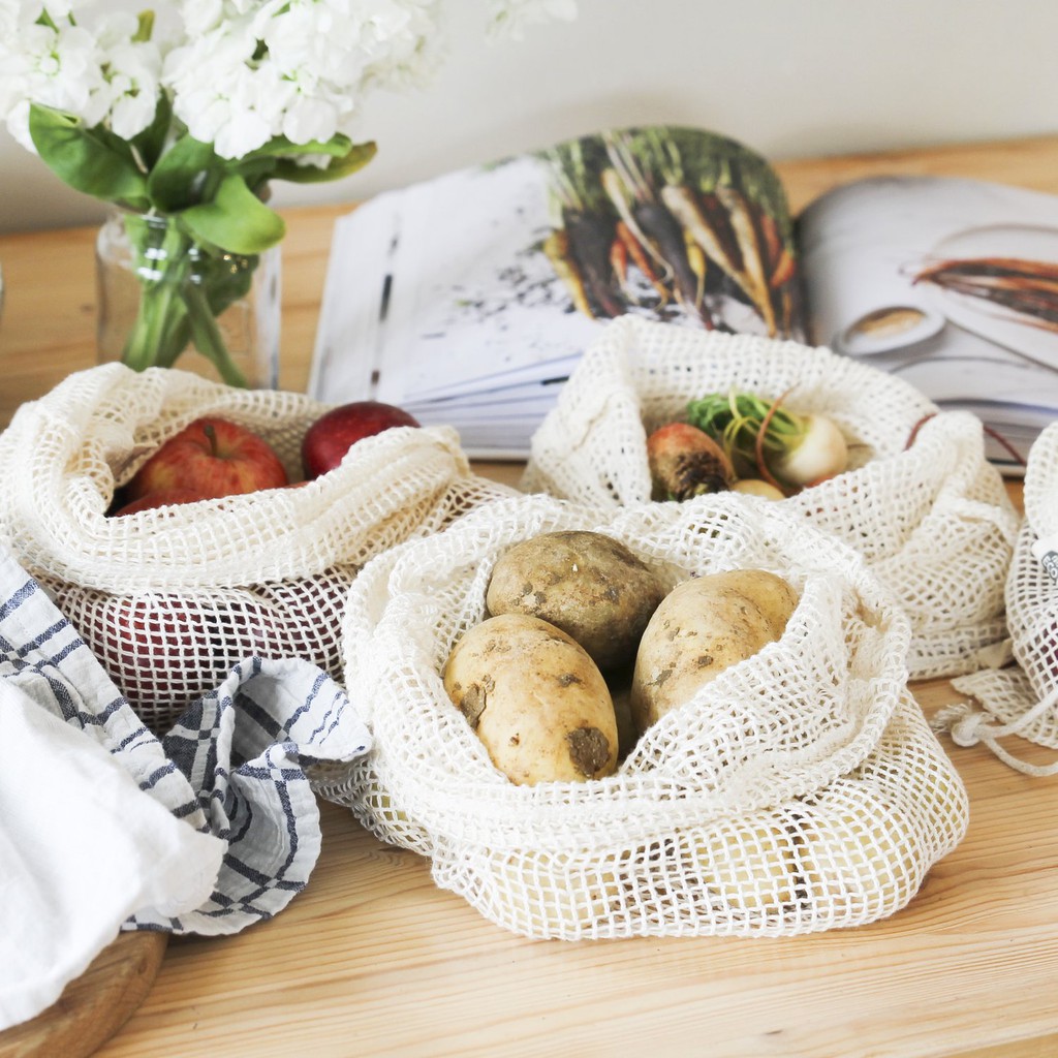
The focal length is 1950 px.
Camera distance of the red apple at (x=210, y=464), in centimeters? 95.7cm.
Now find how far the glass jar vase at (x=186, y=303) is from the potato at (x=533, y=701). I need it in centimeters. 38.2cm.
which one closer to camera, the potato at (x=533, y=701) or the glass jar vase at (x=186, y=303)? The potato.
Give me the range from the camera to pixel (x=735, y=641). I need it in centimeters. 83.4cm.
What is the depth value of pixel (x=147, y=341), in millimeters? 1079mm.
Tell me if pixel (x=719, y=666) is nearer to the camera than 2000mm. Yes.
